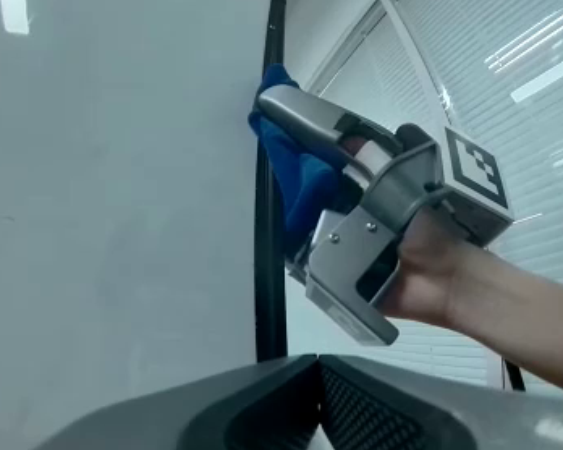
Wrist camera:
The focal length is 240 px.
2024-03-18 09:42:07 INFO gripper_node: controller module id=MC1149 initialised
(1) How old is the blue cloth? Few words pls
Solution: Can't tell from the photo.
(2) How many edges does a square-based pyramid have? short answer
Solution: 8 edges
(3) How far is the point at [463, 206] away from the cloth at pixel [283, 165]? Give it in inches.
Solution: 4.6 inches
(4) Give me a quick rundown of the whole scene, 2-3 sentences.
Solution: A person's arm comes in from the right, with the hand at a grey gripper device that carries a black-and-white square marker. The device is pressing a blue cloth against the dark edge of a large pale panel. Window blinds are visible behind, and the camera's own gripper fingers show at the bottom.
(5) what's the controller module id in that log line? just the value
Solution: MC1149
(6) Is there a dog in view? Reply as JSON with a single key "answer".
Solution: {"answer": "no"}
(7) Tell me the distance between the camera and the point at [455, 174]. Give it in inches.
Solution: 4.8 inches
